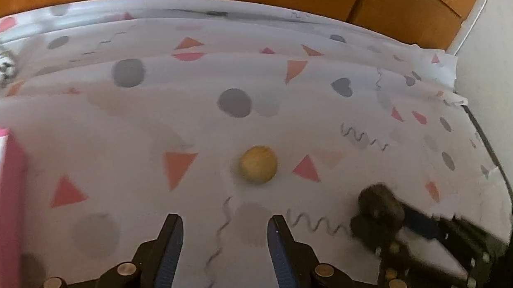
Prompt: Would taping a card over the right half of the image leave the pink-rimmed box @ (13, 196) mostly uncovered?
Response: yes

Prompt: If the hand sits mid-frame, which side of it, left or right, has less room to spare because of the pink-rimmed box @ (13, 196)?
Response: left

